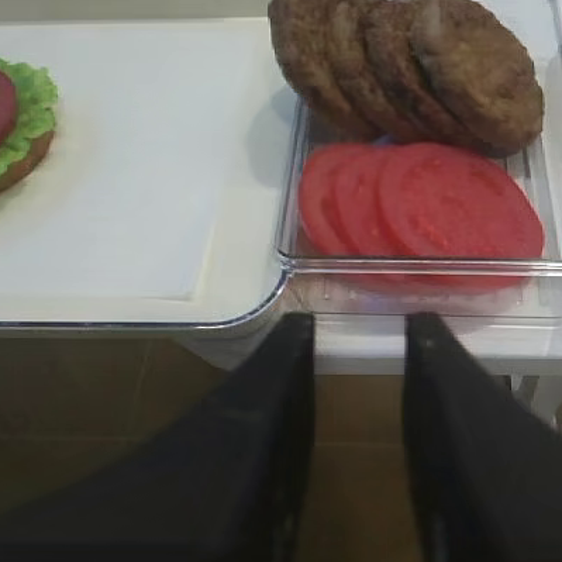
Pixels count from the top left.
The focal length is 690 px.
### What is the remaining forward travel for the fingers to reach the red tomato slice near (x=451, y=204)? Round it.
About 19 centimetres.

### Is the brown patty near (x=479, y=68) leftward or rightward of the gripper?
Right.

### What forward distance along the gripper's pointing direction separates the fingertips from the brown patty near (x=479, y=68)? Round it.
About 25 centimetres.

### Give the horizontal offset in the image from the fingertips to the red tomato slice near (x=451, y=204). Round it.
Right: 4 centimetres.

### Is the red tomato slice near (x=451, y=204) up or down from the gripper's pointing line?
Down.

